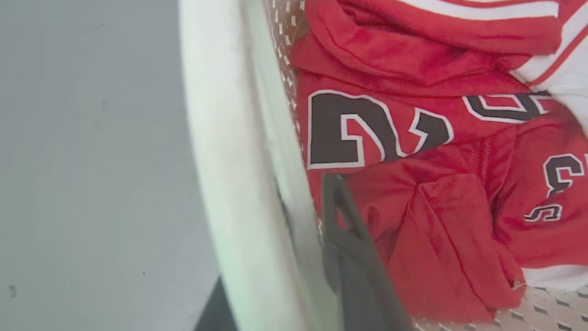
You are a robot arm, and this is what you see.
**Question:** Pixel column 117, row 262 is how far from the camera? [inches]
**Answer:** 16.1 in

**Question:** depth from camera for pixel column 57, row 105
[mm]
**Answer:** 420 mm

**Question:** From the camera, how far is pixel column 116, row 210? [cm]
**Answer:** 41.1 cm

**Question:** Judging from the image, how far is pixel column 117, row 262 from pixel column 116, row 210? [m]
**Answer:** 0.057 m

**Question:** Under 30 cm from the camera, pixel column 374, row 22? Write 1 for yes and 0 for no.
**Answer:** 1

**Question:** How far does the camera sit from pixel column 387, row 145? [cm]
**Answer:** 20.8 cm

